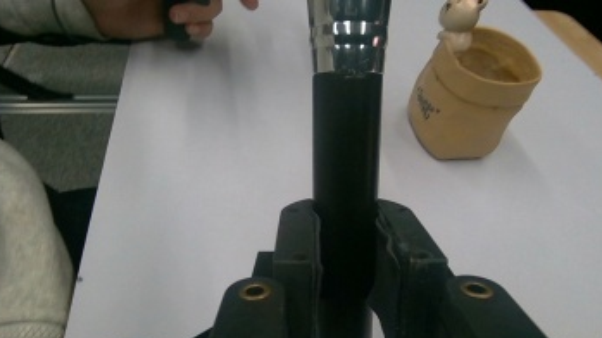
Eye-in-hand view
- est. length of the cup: 105 mm
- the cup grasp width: 74 mm
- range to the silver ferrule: 74 mm
